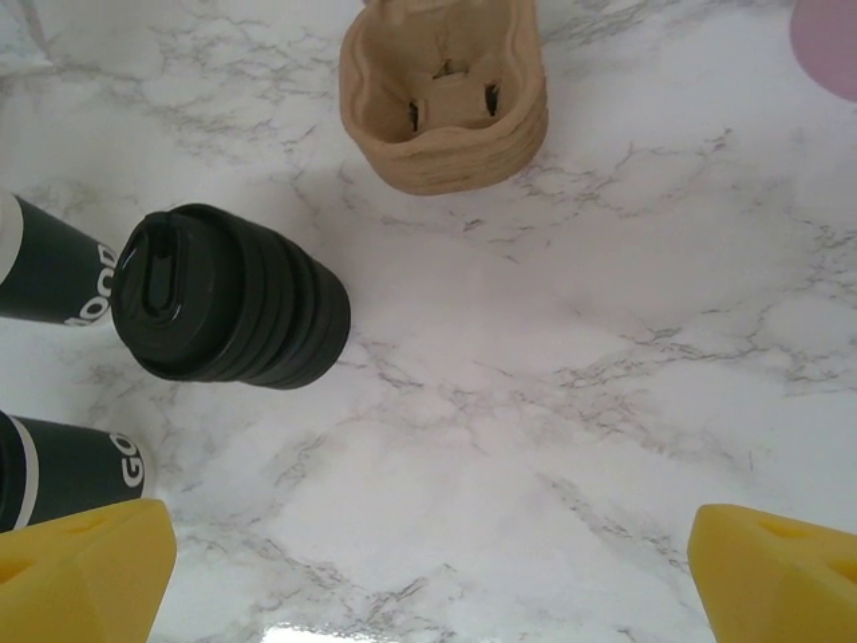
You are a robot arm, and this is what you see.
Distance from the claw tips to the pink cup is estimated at 34.4 cm.
